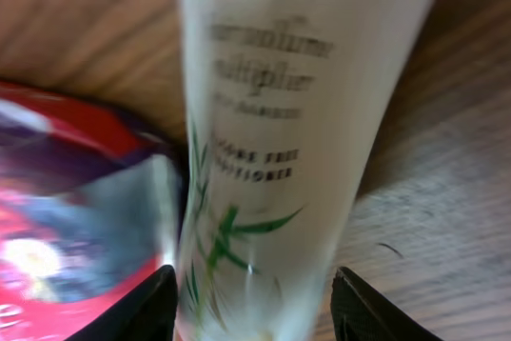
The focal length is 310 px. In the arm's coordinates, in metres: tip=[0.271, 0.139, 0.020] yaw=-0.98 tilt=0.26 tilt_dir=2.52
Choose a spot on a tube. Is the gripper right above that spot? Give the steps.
Tube: pixel (293, 62)
Where the gripper would land: (253, 283)
Gap right in the image ≈ 0.006 m
Gap up in the image ≈ 0.062 m
Image right, in the arm's axes = (cos(yaw), sin(yaw)) = (cos(-0.98), sin(-0.98)) = (0.557, -0.830)
Image up, in the arm's axes = (-sin(yaw), cos(yaw)) = (0.830, 0.557)
Move = gap right × image right + gap up × image up = 0.006 × (0.557, -0.830) + 0.062 × (0.830, 0.557) = (0.055, 0.030) m
New position = tip + move = (0.271, 0.139) + (0.055, 0.030) = (0.326, 0.169) m
Length of the move = √(0.055² + 0.030²) = 0.063 m
Lined up (within 0.02 m)? 0.063 ≥ 0.02, so no
